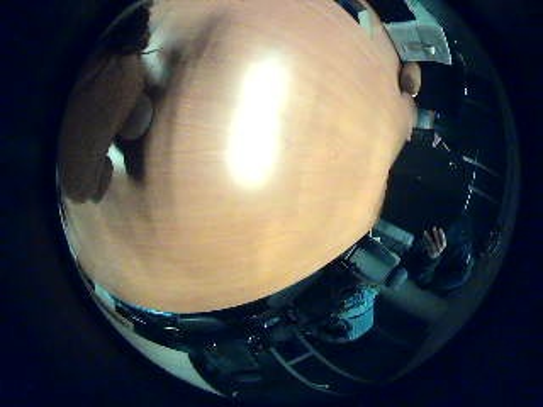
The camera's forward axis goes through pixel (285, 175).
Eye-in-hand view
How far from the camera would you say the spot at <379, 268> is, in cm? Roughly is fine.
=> Approximately 139 cm
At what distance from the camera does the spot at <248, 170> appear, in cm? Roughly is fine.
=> Approximately 11 cm
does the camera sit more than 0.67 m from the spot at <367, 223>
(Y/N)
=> N
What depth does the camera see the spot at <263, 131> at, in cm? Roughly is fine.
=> Approximately 11 cm
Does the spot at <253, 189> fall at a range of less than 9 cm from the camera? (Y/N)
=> N
